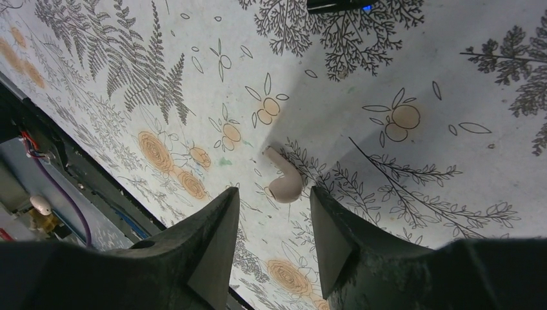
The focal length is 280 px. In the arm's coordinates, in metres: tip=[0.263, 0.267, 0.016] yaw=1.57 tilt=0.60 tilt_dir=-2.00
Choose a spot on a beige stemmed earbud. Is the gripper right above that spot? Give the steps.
Beige stemmed earbud: pixel (284, 181)
Spot straight below the gripper: (279, 187)
Gap right in the image ≈ 0.001 m
Gap up in the image ≈ 0.003 m
Image right, in the arm's axes = (cos(yaw), sin(yaw)) = (cos(1.57), sin(1.57)) = (0.001, 1.000)
Image up, in the arm's axes = (-sin(yaw), cos(yaw)) = (-1.000, 0.001)
Move = gap right · image right + gap up · image up = 0.001 · (0.001, 1.000) + 0.003 · (-1.000, 0.001) = (-0.003, 0.001) m
Target = tip + move = (0.263, 0.267) + (-0.003, 0.001) = (0.260, 0.268) m
Distance to move = √((-0.003)² + 0.001²) = 0.003 m
Lined up (within 0.02 m)? 0.003 < 0.02, so yes
